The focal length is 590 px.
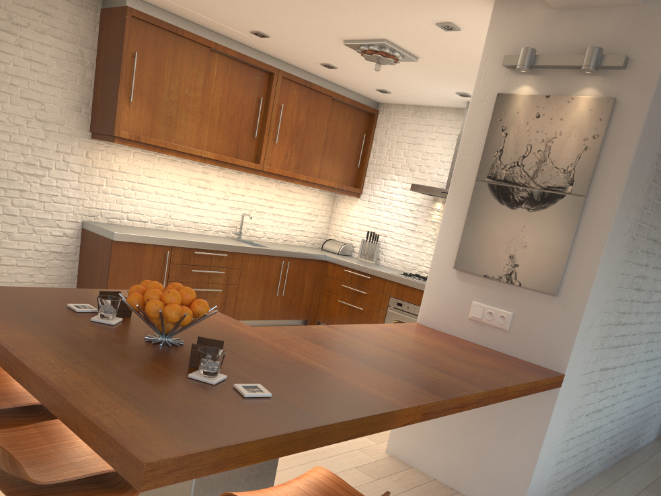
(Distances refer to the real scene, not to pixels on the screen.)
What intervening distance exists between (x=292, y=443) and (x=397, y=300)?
4.96m

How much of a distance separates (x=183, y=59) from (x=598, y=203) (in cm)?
401

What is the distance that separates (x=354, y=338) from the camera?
2.94 meters

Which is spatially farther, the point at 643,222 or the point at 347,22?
the point at 347,22

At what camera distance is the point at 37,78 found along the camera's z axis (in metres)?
5.22

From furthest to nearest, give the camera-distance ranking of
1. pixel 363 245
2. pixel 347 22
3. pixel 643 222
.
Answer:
pixel 363 245 > pixel 347 22 > pixel 643 222

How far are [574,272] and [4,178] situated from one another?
455 cm

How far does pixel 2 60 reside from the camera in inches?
197

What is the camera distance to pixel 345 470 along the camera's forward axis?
3420 mm

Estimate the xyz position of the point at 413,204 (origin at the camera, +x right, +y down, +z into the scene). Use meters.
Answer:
(0.99, -0.51, 7.19)

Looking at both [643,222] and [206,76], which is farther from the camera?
[206,76]

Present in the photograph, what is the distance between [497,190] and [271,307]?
12.6 ft

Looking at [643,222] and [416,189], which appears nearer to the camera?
[643,222]

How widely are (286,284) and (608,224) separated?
433 cm

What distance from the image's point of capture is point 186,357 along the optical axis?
209 centimetres

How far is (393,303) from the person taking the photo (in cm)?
650

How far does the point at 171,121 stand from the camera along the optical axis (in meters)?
5.68

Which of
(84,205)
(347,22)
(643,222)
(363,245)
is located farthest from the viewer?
(363,245)

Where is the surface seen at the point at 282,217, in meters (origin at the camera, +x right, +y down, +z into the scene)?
(-0.59, -0.36, 7.45)

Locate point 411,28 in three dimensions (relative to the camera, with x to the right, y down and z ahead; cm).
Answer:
(57, -151, 447)

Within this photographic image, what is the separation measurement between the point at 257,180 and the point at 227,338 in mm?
4772

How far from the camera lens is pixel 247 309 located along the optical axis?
6508mm

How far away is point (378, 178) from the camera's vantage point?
24.9 feet
